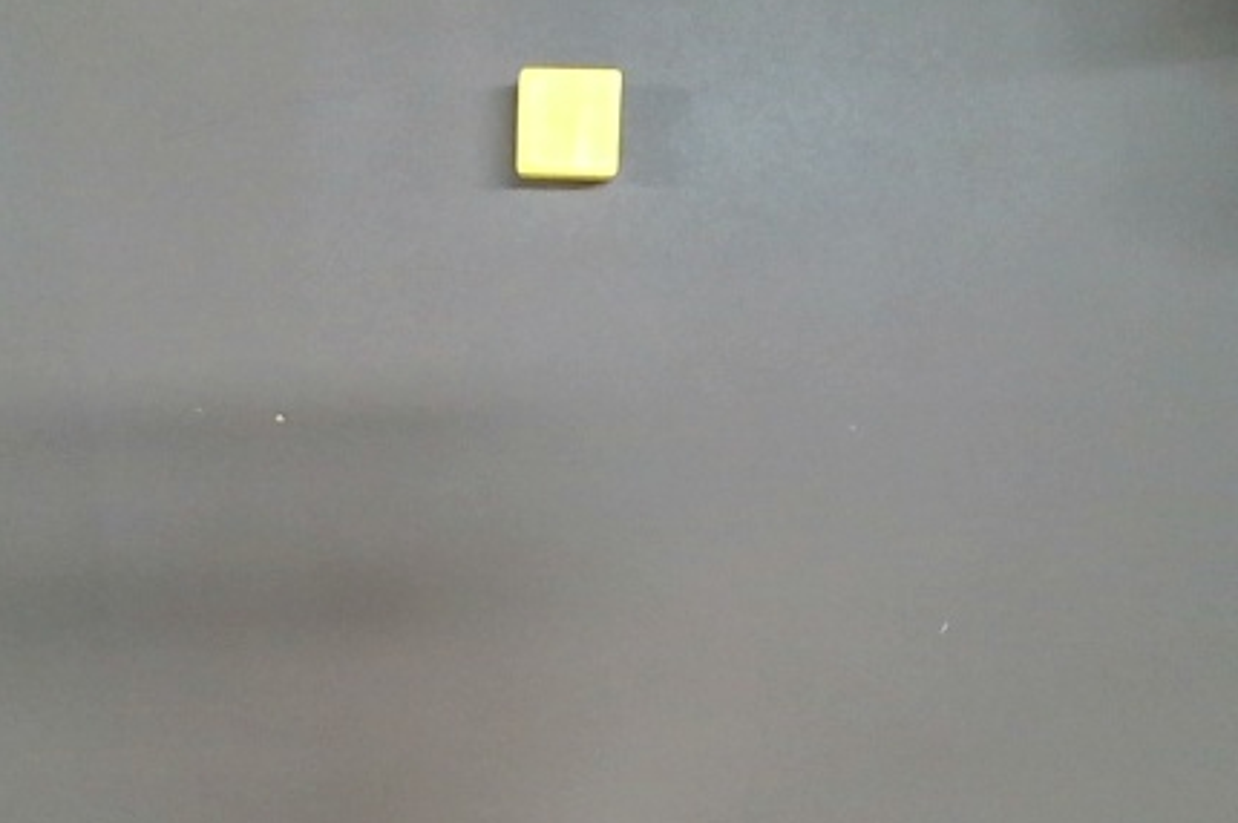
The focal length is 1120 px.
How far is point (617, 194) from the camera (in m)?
0.59
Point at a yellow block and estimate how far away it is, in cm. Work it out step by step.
Pixel: (568, 133)
Edge pixels: (568, 67), (568, 179)
Apparent span = 179 − 67 = 112 px
Actual span ≈ 5.3 cm
Depth = focal length × actual span / apparent span = 1120 × 5.3 / 112 = 53.0 cm
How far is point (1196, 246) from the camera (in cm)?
58.5
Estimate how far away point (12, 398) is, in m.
0.62
